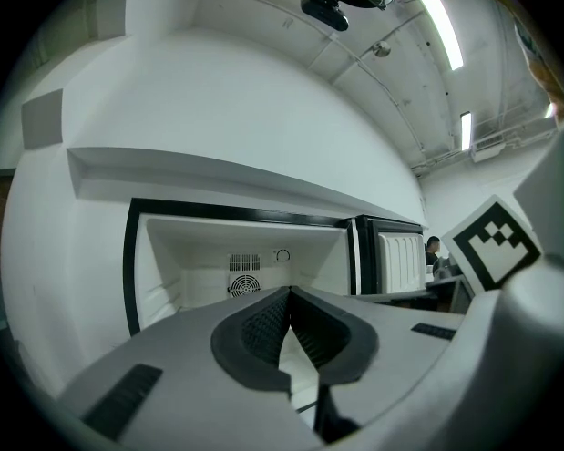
So how far away from us is the point at (173, 279) in this picture? Measure in centimetres. 24.6
Which sits further from the lens, the point at (353, 159) or the point at (384, 115)? point at (384, 115)
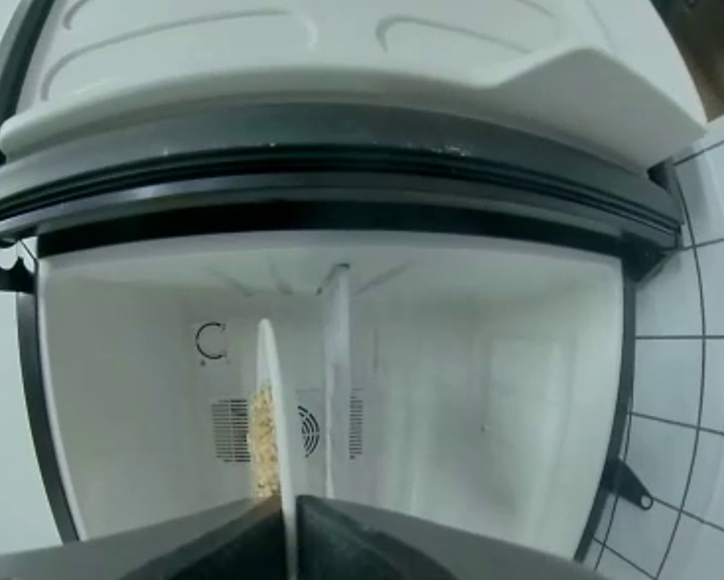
So how far away from us is the point at (87, 283) in this picture? Measure in centimetres. 14.6
Which sits further from the lens, the point at (144, 464) or the point at (83, 269)? point at (144, 464)
